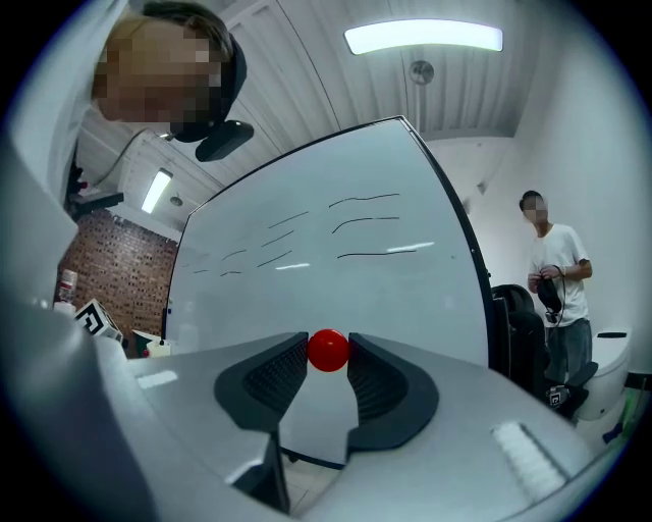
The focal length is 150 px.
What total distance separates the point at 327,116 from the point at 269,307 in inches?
71.06

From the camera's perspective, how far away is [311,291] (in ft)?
0.976

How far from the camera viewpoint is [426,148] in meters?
0.295

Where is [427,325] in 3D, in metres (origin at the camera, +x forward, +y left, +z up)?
(0.203, -0.156, -0.105)

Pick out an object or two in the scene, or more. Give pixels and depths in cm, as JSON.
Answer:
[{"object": "magnet", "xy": [328, 350], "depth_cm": 9.6}, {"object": "whiteboard", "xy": [336, 269], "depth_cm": 29.2}]

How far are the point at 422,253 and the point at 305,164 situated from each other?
16.60 inches

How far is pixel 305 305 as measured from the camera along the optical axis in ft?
0.959

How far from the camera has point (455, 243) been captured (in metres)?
0.221

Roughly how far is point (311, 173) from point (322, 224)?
189 mm

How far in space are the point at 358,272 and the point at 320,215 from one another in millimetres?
163

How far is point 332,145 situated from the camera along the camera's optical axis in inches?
16.79

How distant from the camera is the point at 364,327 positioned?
0.786 feet

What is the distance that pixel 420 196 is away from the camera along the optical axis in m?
0.271

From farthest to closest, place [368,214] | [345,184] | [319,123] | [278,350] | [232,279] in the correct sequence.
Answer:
[319,123] > [232,279] > [345,184] > [368,214] > [278,350]

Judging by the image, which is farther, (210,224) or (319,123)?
(319,123)

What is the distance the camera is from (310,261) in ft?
1.049

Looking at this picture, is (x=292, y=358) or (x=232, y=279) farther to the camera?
(x=232, y=279)

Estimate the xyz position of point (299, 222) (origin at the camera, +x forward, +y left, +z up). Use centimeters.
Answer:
(36.6, 6.9, 8.7)
